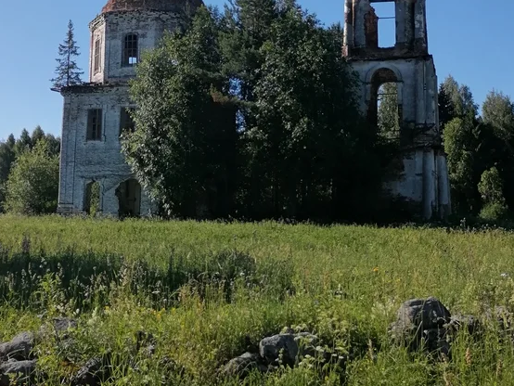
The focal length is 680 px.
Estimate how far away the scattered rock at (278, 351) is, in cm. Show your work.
Endpoints: (258, 349), (298, 349)
Real size ≈ 35.0 cm
Apparent size = 298 − 258 = 40 px
Depth = focal length × real size ÷ apparent size = 680 × 35.0 ÷ 40 = 595.0 cm
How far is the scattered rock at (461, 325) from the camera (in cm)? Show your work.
Endpoints: (447, 326), (481, 325)
Real size ≈ 32.0 cm
Apparent size = √((481 − 447)² + (326 − 325)²) = 34 px
Depth = focal length × real size ÷ apparent size = 680 × 32.0 ÷ 34 = 640.0 cm
